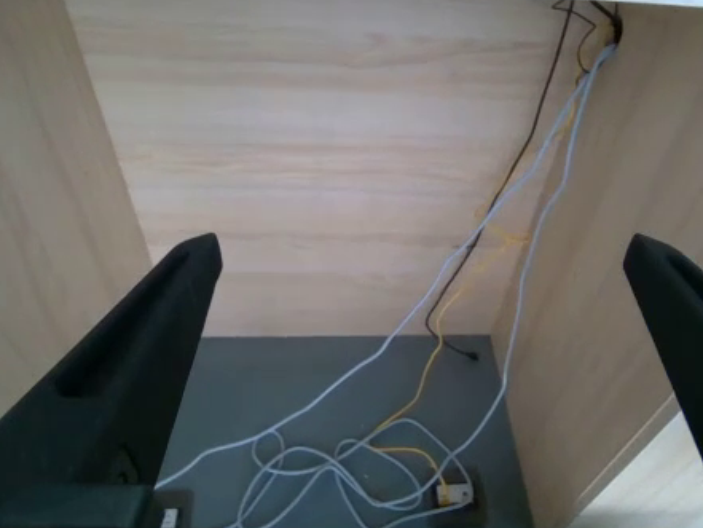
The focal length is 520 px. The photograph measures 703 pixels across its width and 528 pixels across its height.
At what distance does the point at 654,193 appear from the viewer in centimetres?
66.1

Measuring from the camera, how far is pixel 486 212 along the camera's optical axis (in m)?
1.020

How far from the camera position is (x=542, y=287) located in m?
0.983

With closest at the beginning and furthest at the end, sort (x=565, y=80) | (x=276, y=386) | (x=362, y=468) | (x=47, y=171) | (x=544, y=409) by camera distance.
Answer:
(x=47, y=171), (x=565, y=80), (x=544, y=409), (x=362, y=468), (x=276, y=386)

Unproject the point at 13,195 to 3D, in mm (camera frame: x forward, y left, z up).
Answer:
(644, 379, 77)

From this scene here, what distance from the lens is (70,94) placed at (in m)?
0.783

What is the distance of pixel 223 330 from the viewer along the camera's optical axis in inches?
49.46

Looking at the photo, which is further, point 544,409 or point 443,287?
point 443,287

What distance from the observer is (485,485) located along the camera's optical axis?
1.059 meters

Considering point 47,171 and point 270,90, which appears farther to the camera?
point 270,90

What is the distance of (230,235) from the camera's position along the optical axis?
1058 mm

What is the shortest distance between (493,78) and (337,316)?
624 millimetres

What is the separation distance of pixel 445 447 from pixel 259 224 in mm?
586

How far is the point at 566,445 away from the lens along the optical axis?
0.886m

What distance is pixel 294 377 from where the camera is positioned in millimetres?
1197

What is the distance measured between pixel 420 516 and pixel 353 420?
228 mm

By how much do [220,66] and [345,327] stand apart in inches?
25.53

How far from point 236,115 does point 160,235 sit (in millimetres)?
309

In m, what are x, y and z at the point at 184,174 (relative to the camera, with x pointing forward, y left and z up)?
(0.957, 0.284, 0.152)

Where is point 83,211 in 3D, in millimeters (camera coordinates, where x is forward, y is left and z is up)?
(812, 383, 75)

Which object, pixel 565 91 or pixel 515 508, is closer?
pixel 565 91

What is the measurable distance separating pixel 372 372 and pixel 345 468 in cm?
21.7

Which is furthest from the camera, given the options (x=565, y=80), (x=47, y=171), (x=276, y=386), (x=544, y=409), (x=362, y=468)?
(x=276, y=386)
